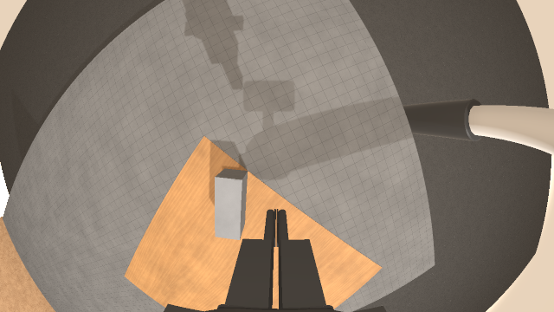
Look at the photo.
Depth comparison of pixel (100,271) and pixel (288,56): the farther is pixel (100,271).
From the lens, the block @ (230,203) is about 0.276m away.
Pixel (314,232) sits 0.342m from the camera.
